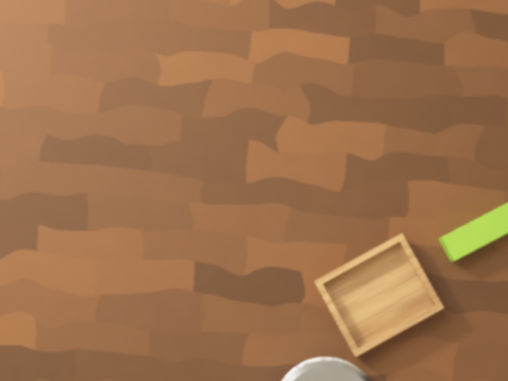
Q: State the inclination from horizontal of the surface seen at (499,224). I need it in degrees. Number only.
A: 0
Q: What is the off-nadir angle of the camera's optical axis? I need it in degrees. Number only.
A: 8
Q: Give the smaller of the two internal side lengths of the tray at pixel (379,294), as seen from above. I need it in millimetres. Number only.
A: 58
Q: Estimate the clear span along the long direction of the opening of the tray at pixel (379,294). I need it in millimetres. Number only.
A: 71
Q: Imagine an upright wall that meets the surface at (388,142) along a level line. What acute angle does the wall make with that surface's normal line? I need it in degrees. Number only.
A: 0
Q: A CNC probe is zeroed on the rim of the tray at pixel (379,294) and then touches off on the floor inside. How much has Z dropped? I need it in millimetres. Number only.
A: 10
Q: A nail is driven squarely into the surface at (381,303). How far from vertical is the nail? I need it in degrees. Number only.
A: 0
